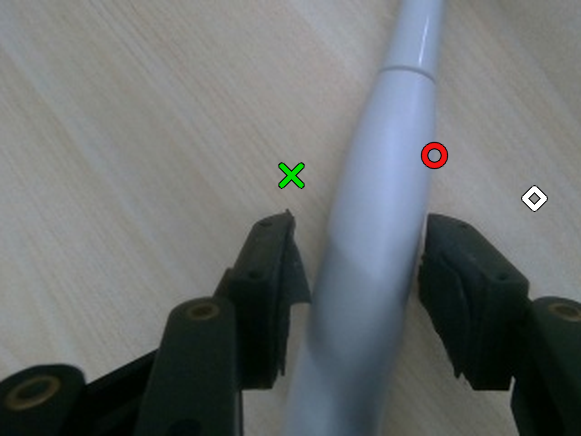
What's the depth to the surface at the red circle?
Close to 0.119m.

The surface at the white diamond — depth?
I'd estimate 0.114m.

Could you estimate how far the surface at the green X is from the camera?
I'd say 0.124m.

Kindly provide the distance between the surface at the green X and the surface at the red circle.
I'd say 0.045m.

